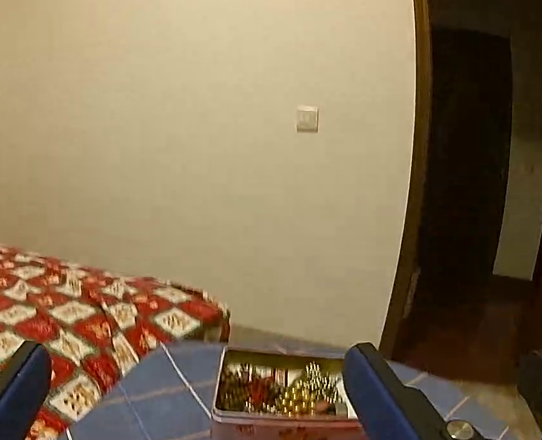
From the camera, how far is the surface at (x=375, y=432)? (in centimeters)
10.2 centimeters
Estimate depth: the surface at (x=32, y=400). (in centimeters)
9.0 centimeters
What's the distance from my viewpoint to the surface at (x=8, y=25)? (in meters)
1.885 meters
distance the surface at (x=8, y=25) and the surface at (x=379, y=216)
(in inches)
96.0 inches
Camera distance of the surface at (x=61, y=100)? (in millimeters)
1861 millimeters
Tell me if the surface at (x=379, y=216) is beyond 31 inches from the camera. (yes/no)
yes
